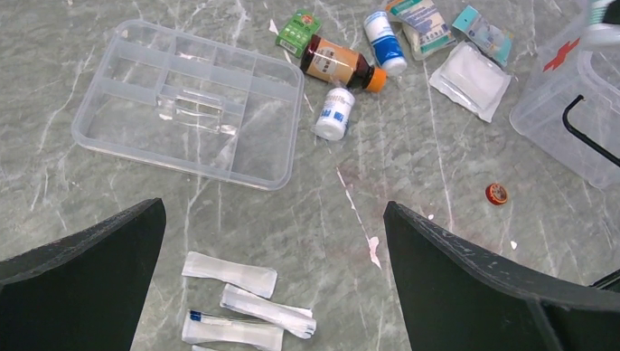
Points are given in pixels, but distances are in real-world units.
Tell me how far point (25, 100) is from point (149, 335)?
25.1 cm

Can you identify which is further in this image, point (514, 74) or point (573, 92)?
point (514, 74)

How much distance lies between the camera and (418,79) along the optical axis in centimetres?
52.4

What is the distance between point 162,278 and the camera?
1.094 ft

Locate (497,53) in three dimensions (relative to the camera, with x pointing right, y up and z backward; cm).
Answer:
(27.1, 17.6, -57.1)

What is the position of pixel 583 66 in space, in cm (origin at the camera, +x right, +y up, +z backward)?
(29.8, 11.9, -43.5)

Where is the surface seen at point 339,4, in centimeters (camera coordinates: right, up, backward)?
(4.0, 23.9, -53.8)

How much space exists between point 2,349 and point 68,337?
0.020m

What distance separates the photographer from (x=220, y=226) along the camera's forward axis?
14.42 inches

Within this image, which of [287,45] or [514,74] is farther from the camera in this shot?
[514,74]

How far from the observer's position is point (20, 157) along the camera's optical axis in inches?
13.18

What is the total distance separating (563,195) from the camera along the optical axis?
516 mm

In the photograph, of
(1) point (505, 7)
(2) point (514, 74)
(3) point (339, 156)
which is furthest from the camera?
(1) point (505, 7)

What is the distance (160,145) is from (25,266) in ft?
1.037

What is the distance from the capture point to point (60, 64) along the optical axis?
1.247ft

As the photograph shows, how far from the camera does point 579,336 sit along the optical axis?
0.053m

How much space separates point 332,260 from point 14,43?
38.9 centimetres

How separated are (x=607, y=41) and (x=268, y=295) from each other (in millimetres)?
331

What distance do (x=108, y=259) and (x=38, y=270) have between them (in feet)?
0.085

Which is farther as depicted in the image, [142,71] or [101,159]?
[142,71]

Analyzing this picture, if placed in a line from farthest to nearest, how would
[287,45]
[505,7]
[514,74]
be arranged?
[505,7] > [514,74] > [287,45]

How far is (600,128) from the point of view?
45.7 centimetres

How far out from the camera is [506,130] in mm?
532
